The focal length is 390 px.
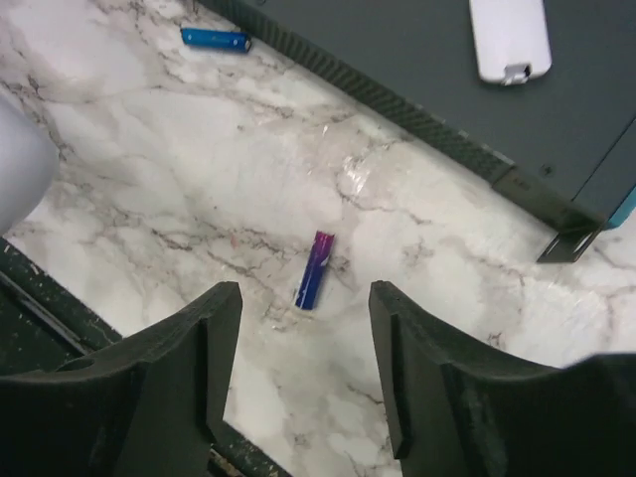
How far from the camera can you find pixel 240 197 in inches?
9.15

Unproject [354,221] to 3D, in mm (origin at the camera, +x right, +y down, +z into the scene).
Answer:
(19, -11, 218)

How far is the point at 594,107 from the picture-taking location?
0.511 ft

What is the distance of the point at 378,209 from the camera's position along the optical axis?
0.706ft

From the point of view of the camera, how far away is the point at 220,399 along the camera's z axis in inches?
4.50

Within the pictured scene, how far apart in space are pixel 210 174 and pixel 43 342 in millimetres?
162

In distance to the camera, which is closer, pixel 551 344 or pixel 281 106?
pixel 551 344

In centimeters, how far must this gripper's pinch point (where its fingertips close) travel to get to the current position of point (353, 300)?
7.1

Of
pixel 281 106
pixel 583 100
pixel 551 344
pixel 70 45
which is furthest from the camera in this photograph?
pixel 70 45

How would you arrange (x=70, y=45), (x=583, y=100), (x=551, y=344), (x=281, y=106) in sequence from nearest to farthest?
(x=583, y=100)
(x=551, y=344)
(x=281, y=106)
(x=70, y=45)

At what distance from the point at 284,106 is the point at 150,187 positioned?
9.9 centimetres

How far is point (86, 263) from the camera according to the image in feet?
0.83

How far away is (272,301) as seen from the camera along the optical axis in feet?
0.74

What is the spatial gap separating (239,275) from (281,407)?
0.08m

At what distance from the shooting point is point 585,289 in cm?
19.1

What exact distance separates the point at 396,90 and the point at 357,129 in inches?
1.93

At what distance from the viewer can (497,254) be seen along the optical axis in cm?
20.1

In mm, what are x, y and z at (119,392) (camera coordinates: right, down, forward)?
(-30, 23, 58)

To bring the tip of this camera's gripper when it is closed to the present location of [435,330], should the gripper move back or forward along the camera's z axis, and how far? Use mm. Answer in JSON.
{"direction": "back", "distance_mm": 55}

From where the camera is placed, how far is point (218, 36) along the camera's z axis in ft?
0.76

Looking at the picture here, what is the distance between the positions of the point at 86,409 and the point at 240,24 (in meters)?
0.23

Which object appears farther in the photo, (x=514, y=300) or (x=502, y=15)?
(x=514, y=300)

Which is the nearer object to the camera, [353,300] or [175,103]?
[353,300]

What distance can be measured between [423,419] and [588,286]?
0.16m

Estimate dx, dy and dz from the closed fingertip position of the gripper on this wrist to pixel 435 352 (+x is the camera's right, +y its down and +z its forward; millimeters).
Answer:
(30, 3, -69)

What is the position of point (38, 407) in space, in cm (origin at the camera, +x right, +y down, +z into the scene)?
(-3.4, 2.0, 4.6)

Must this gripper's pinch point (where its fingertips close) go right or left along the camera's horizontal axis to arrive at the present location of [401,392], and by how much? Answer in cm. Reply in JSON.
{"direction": "right", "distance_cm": 2.6}
